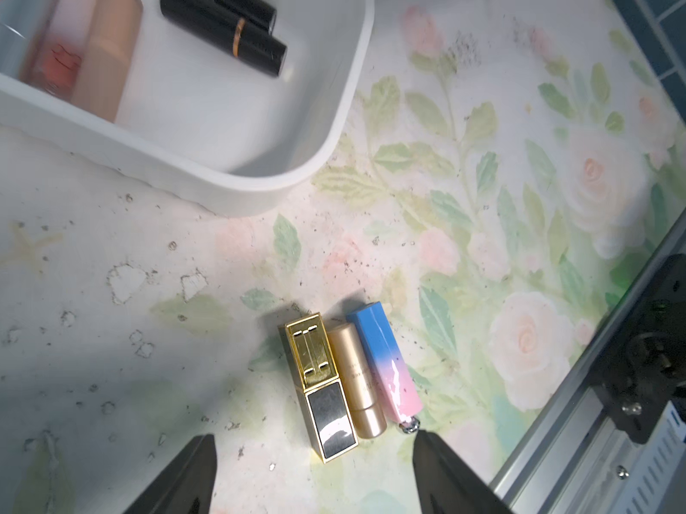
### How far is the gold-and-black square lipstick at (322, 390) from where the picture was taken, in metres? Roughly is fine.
0.16

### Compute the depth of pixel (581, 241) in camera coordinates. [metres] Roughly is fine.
0.30

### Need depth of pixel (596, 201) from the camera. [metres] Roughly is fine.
0.32

